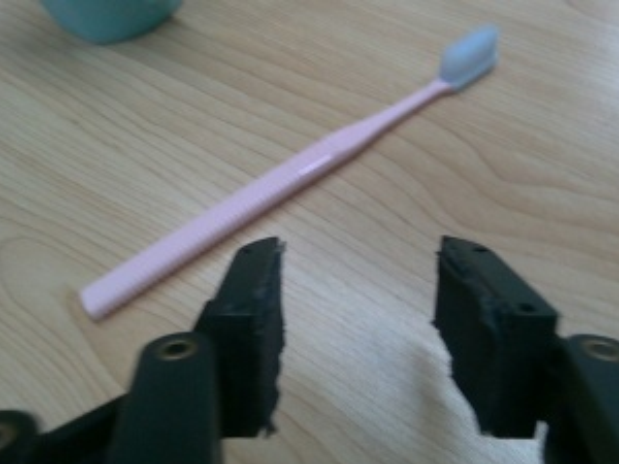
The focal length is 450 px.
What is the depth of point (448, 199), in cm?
16.1
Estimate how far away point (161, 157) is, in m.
0.19
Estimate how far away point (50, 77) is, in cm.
22.3
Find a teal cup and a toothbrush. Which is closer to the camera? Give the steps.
Teal cup: pixel (108, 21), depth ≈ 22.4 cm
Toothbrush: pixel (469, 58), depth ≈ 18.3 cm
Depths: 18.3 < 22.4
Closer to the camera: toothbrush
